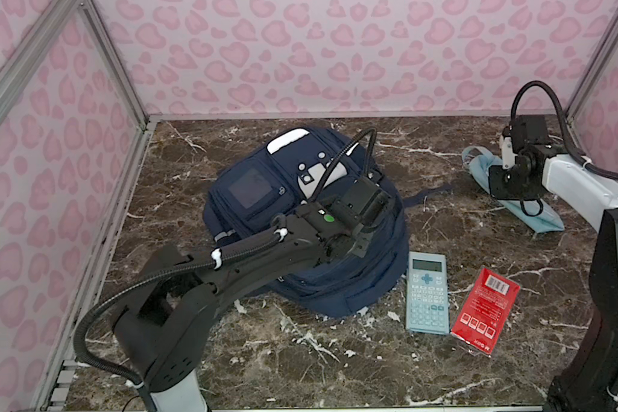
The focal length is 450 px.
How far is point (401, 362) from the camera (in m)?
0.83
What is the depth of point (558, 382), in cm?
67.4
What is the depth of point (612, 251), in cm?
51.3
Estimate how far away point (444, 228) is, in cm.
100.9
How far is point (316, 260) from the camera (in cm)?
62.1
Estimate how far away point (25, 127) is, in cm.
83.3
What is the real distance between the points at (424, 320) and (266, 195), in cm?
41.3
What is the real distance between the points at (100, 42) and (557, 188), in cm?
100.1
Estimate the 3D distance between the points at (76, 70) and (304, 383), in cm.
80.4
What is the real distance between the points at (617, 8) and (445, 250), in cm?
67.3
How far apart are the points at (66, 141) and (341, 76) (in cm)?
64.9
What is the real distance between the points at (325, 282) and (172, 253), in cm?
43.4
